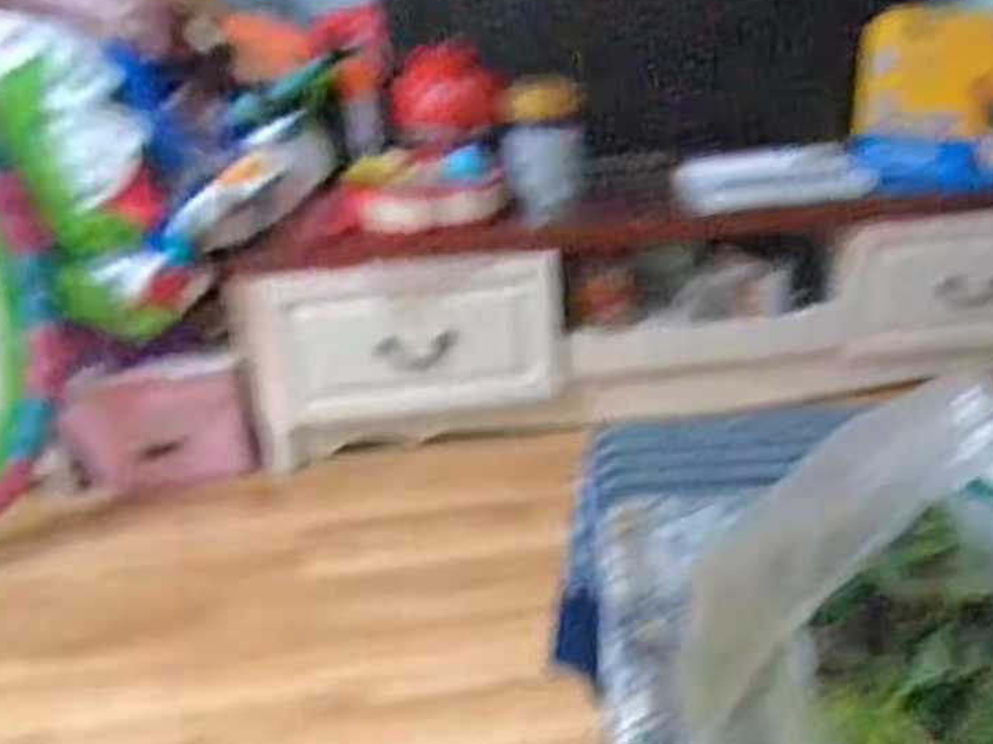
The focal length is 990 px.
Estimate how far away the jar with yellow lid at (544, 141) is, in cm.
167.7
